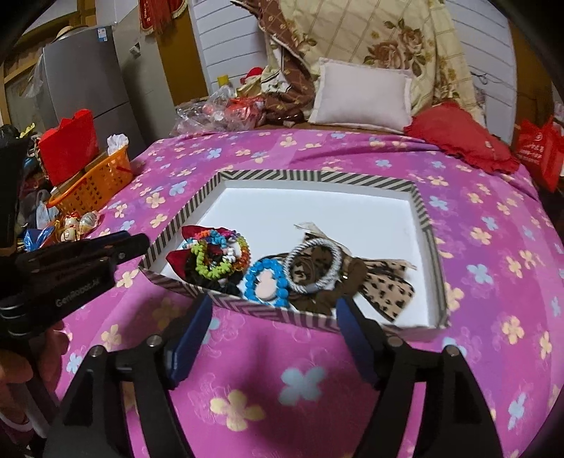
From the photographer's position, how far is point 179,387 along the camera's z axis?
15.1 centimetres

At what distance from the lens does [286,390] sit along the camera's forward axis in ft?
0.47

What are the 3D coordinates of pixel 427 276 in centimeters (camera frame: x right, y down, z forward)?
(16.4, 3.7, 18.2)

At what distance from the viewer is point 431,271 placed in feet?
0.57

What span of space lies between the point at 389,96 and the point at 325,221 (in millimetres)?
720

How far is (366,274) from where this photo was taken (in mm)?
181

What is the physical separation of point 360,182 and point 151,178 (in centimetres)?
53.5

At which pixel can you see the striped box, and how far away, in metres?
(421, 208), 0.221 metres

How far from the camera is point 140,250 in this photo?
156 mm

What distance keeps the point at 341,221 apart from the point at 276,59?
3.004 feet

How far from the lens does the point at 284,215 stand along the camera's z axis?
29.8cm

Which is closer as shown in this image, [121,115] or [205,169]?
[205,169]

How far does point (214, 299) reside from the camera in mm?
192

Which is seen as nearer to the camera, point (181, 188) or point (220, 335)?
point (220, 335)

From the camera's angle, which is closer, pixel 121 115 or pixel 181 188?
pixel 181 188

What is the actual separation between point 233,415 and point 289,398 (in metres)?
0.05

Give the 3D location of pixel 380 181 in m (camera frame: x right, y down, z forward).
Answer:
(0.158, -0.087, 0.279)

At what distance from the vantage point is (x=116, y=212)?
41.2cm
